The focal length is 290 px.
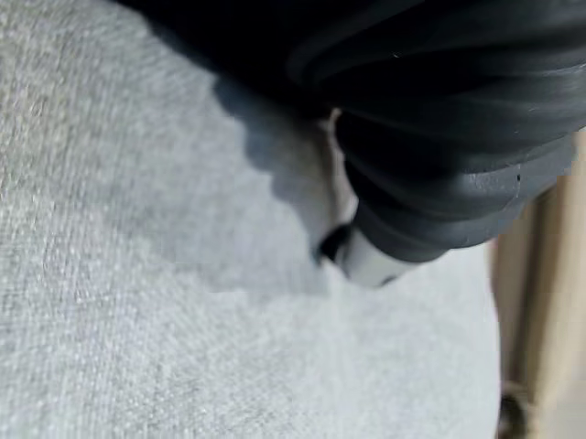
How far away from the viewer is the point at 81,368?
0.063 metres

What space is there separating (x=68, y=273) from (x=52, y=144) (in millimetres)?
29

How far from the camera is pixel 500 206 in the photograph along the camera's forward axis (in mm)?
66

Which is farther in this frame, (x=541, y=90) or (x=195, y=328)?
(x=195, y=328)

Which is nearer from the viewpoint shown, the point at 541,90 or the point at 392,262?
the point at 541,90

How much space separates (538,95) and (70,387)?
0.354 ft

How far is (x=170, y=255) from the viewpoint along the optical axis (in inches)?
2.88

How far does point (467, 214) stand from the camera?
66mm

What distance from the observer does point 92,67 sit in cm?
7.0

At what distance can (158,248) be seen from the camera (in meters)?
0.072

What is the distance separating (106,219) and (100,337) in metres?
0.027

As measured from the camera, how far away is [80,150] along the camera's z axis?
66 mm

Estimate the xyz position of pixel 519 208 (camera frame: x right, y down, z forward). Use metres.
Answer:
(0.057, -0.007, 0.075)

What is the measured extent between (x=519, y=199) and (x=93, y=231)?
0.099 m

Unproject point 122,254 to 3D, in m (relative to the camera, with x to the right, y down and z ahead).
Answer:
(-0.041, 0.004, 0.067)

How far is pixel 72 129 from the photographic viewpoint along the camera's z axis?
0.066 metres

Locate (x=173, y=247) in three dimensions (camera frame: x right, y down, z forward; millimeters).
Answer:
(-32, 3, 74)

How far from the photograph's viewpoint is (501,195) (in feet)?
0.211
